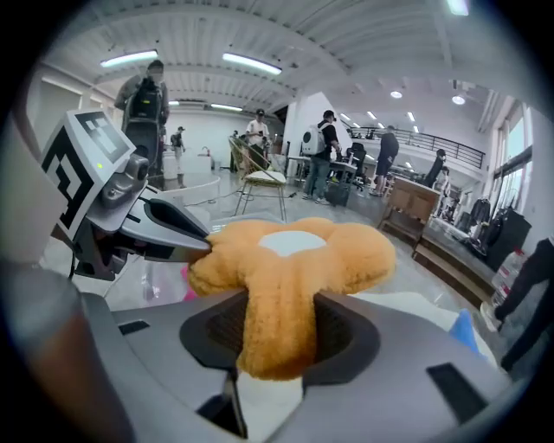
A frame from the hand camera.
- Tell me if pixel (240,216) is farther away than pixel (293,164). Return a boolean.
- false
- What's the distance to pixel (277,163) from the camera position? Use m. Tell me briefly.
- I'd say 3.60 m.
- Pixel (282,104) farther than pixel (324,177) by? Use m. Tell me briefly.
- About 1.21 m further away.
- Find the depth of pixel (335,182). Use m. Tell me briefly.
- Around 2.40 m.
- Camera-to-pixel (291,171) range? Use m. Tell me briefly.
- Its depth is about 3.56 m.
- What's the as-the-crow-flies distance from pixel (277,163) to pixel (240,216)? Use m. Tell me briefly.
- That's roughly 3.36 m.
